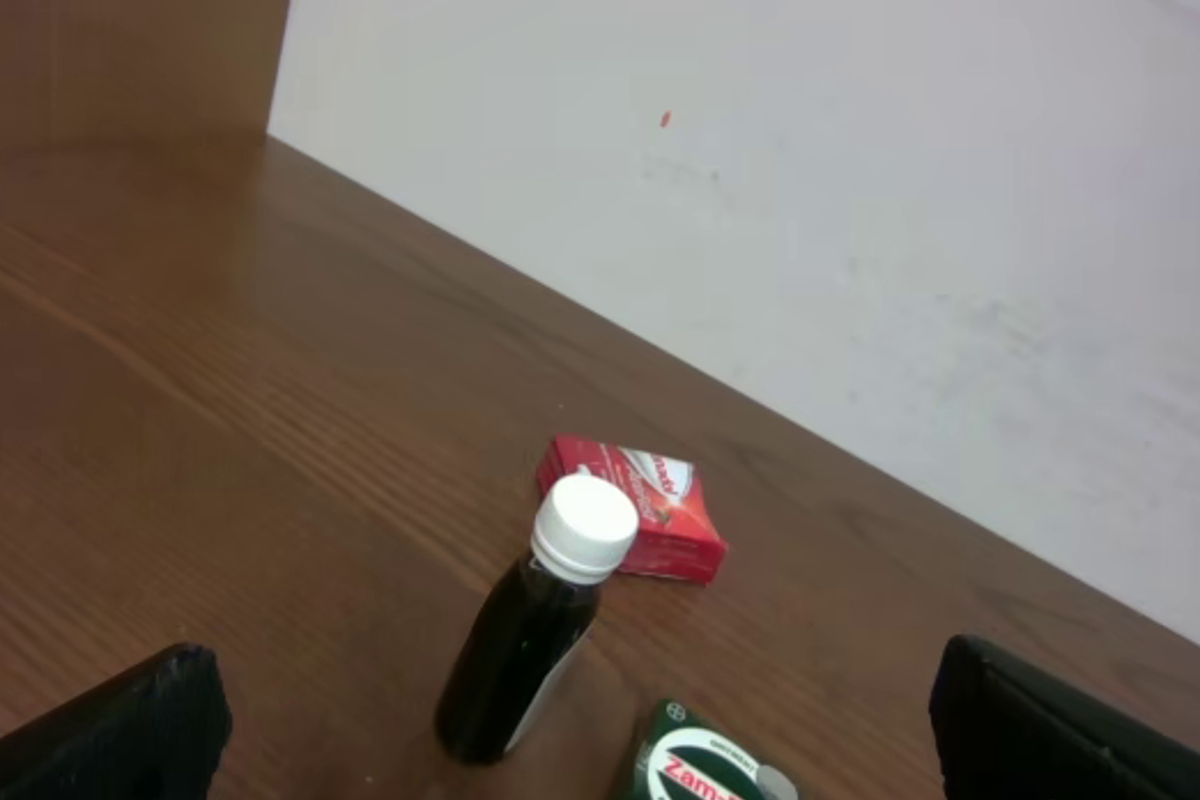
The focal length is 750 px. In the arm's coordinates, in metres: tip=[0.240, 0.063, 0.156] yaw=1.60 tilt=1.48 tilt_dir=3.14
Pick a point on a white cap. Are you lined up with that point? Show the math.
White cap: at (585, 529)
Where the gripper would land if lowered straight down: below the picture
Gap right in the picture ≈ 0.030 m
Gap up in the picture ≈ 0.104 m
Picture right, in the arm's axes = (cos(yaw), sin(yaw)) = (cos(1.60), sin(1.60)) = (-0.029, 1.000)
Picture up, in the arm's axes = (-sin(yaw), cos(yaw)) = (-1.000, -0.029)
Move = gap right * picture right + gap up * picture up = 0.030 * (-0.029, 1.000) + 0.104 * (-1.000, -0.029) = (-0.105, 0.027) m
New position = tip + move = (0.240, 0.063) + (-0.105, 0.027) = (0.135, 0.090) m
Distance to move = sqrt((-0.105)^2 + 0.027^2) = 0.108 m
Lined up (within 0.02 m)? 0.108 >= 0.02, so no
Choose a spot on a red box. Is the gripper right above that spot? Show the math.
Red box: at (677, 550)
Where the gripper would land if lowered straight down: below the picture
Gap right in the picture ≈ 0.120 m
Gap up in the picture ≈ 0.223 m
Picture right, in the arm's axes = (cos(yaw), sin(yaw)) = (cos(1.60), sin(1.60)) = (-0.029, 1.000)
Picture up, in the arm's axes = (-sin(yaw), cos(yaw)) = (-1.000, -0.029)
Move = gap right * picture right + gap up * picture up = 0.120 * (-0.029, 1.000) + 0.223 * (-1.000, -0.029) = (-0.226, 0.114) m
New position = tip + move = (0.240, 0.063) + (-0.226, 0.114) = (0.014, 0.177) m
Distance to move = sqrt((-0.226)^2 + 0.114^2) = 0.253 m
Lined up (within 0.02 m)? 0.253 >= 0.02, so no
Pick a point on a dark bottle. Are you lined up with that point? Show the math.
Dark bottle: at (539, 610)
Where the gripper would land if lowered straight down: below the picture
Gap right in the picture ≈ 0.029 m
Gap up in the picture ≈ 0.100 m
Picture right, in the arm's axes = (cos(yaw), sin(yaw)) = (cos(1.60), sin(1.60)) = (-0.029, 1.000)
Picture up, in the arm's axes = (-sin(yaw), cos(yaw)) = (-1.000, -0.029)
Move = gap right * picture right + gap up * picture up = 0.029 * (-0.029, 1.000) + 0.100 * (-1.000, -0.029) = (-0.101, 0.026) m
New position = tip + move = (0.240, 0.063) + (-0.101, 0.026) = (0.139, 0.089) m
Distance to move = sqrt((-0.101)^2 + 0.026^2) = 0.104 m
Lined up (within 0.02 m)? 0.104 >= 0.02, so no
